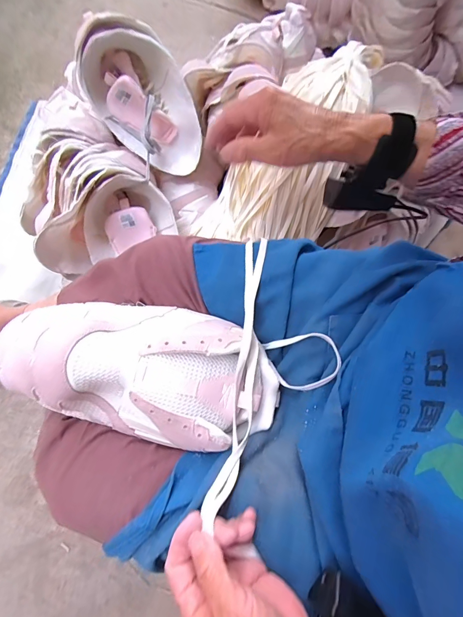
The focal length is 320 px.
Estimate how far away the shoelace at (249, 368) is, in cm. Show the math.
Endpoints: (263, 238), (212, 535)
Real size: about 31.9 cm
Size in the image = sqrt((263 - 212)^2 + (535 - 238)^2) = 301 px
Depth = focal length * real size / size in the image = 320 * 31.9 / 301 = 33.9 cm
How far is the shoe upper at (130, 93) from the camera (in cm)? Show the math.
Endpoints: (107, 28), (181, 176)
Real size: about 30.0 cm
Size in the image = sqrt((181 - 107)^2 + (176 - 28)^2) = 165 px
Depth = focal length * real size / size in the image = 320 * 30.0 / 165 = 58.2 cm
